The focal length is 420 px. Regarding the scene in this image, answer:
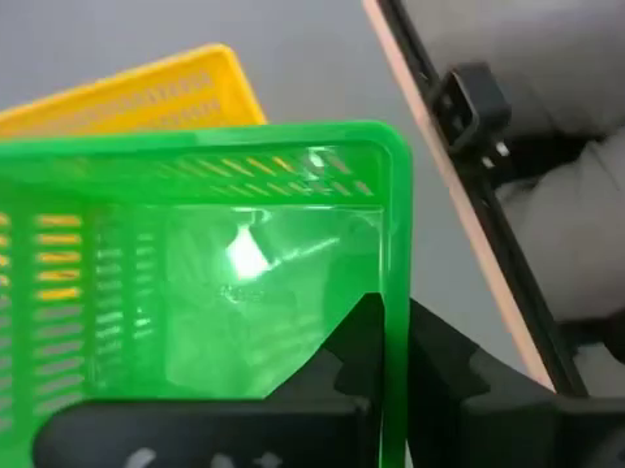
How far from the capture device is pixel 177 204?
179mm

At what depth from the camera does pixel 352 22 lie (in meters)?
0.33

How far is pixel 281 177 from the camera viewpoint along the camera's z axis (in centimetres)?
12.5

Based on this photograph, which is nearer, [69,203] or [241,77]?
[69,203]

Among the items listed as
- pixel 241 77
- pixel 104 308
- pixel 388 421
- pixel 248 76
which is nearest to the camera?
pixel 388 421

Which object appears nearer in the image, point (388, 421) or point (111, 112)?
point (388, 421)

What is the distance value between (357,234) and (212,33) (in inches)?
9.61

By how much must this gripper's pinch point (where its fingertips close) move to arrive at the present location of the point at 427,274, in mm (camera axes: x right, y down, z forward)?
(59, 8, 173)

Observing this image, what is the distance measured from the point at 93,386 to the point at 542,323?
263 mm

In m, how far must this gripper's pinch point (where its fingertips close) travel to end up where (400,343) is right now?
0.03

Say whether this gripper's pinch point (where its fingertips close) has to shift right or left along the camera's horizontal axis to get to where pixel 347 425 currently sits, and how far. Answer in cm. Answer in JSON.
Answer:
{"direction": "left", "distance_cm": 1.7}

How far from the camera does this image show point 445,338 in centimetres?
7.6

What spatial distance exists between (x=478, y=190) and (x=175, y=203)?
8.30 inches

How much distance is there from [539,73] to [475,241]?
0.35m

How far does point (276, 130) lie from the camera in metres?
0.09

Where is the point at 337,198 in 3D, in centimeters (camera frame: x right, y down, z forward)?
(0.9, -1.3, 14.9)

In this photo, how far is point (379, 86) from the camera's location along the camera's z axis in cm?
31.9

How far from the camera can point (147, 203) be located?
0.18 meters

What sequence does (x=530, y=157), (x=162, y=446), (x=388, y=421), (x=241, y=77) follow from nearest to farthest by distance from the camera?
(x=162, y=446)
(x=388, y=421)
(x=241, y=77)
(x=530, y=157)

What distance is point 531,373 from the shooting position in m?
0.26

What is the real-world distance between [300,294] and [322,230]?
2.7 cm

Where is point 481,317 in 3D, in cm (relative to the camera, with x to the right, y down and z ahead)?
(11.3, 5.6, 27.4)

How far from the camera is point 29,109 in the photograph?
24.1 centimetres

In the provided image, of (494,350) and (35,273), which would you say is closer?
(35,273)

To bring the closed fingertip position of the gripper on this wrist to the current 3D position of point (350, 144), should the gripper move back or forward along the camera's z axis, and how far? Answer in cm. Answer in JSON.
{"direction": "back", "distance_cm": 2.0}

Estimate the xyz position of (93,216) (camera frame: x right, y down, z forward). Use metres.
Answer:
(-0.094, -0.008, 0.190)

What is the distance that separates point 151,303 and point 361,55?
24.5 centimetres
